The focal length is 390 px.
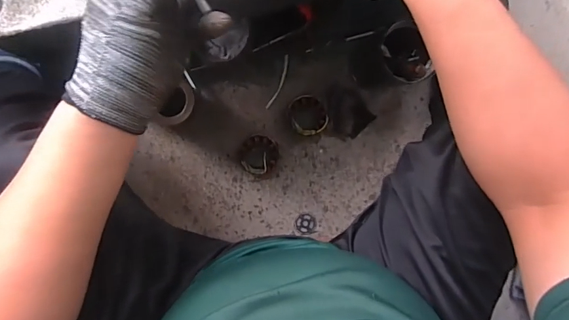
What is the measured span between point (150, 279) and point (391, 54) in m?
0.571

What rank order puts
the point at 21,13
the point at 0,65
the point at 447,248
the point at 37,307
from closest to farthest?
the point at 37,307, the point at 21,13, the point at 447,248, the point at 0,65

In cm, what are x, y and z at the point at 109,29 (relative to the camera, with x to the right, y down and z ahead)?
(-12.1, -9.0, 26.2)

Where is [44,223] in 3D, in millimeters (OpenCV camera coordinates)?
(-185, 49, 291)

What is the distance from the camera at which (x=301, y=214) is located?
0.870m

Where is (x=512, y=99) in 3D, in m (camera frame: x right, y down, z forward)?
(0.188, -0.050, 0.326)

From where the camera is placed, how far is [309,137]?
0.858 metres

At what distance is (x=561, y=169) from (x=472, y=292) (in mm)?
177

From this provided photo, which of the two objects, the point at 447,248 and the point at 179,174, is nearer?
the point at 447,248

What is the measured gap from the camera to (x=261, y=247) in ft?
1.513

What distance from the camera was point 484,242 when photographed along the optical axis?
425mm

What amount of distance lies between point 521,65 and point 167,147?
25.84 inches

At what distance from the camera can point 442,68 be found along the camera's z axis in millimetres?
368

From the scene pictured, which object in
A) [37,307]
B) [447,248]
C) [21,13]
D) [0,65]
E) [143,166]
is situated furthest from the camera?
[143,166]

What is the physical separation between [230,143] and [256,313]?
52.9 centimetres

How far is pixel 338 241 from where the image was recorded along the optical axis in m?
0.562

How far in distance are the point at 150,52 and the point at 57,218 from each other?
149mm

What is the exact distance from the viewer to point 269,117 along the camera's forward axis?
33.15 inches

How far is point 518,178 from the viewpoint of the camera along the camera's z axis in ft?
1.139

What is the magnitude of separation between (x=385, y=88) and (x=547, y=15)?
438mm

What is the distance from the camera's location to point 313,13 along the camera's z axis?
0.797m

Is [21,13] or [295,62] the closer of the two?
[21,13]

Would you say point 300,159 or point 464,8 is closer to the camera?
point 464,8
